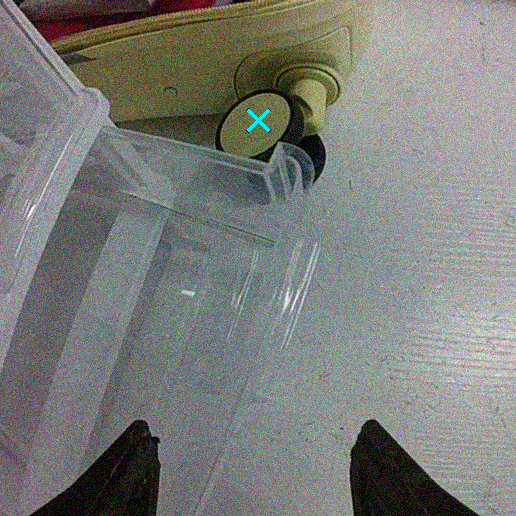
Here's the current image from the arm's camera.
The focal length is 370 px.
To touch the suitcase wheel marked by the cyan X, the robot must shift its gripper 0 cm right, 7 cm up and 15 cm forward.
